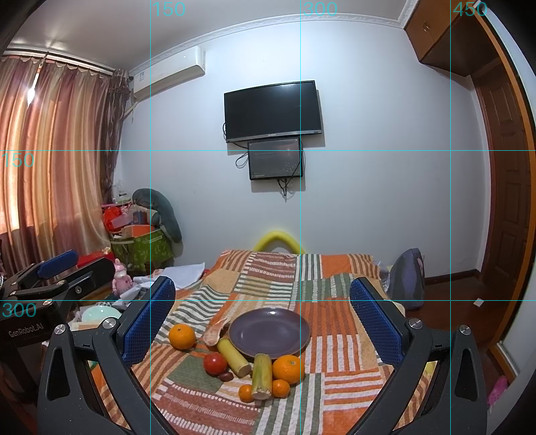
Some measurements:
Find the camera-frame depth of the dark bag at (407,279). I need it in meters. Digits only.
1.18
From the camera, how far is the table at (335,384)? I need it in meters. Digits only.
0.28
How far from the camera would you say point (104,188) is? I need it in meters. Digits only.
1.66
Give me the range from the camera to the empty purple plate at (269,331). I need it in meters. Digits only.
0.46
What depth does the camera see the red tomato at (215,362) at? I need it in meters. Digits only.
0.33
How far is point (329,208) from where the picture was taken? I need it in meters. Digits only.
1.48
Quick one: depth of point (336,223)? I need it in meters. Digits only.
1.49
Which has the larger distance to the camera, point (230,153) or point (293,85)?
point (230,153)
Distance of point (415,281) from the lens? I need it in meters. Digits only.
1.14
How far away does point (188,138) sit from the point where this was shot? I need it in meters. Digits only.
1.64
